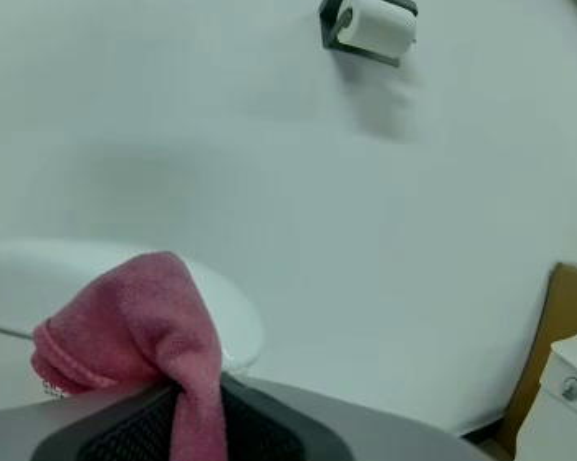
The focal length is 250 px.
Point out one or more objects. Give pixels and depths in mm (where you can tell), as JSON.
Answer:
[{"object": "paper-roll holder", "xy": [333, 7]}, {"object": "pink cloth", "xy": [148, 337], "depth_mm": 85}]

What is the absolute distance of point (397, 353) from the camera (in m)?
0.501

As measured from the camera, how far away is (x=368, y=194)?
0.461 m

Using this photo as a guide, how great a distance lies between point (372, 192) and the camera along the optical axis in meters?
0.464

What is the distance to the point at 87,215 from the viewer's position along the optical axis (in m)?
0.324

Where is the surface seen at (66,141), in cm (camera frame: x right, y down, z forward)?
(-37.0, -17.1, 30.7)

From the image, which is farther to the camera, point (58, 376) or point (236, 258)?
point (236, 258)

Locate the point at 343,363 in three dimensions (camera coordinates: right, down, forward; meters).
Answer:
(0.119, 0.252, 0.465)

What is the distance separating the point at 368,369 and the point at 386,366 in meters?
0.044

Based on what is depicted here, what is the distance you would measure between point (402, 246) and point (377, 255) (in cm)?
5.7

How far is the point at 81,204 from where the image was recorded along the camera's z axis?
0.320 metres

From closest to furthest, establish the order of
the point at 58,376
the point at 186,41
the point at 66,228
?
the point at 58,376
the point at 66,228
the point at 186,41

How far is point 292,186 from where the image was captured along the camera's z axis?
42.2cm

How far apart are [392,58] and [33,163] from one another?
2.370 feet

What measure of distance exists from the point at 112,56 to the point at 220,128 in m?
0.252

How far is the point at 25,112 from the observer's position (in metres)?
0.274

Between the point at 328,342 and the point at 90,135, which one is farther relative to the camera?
the point at 328,342

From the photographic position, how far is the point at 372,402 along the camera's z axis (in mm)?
495
